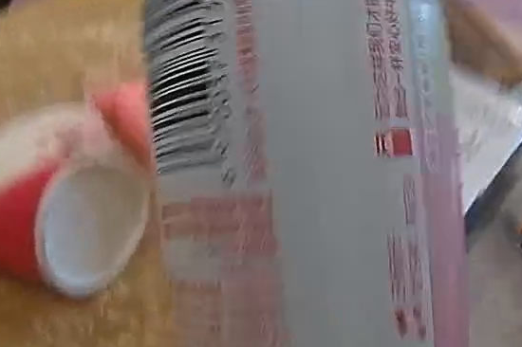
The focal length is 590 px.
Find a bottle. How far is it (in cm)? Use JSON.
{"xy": [315, 293], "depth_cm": 8.1}
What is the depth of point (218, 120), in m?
0.080
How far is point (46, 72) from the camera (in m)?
0.280
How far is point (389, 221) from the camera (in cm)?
8.2
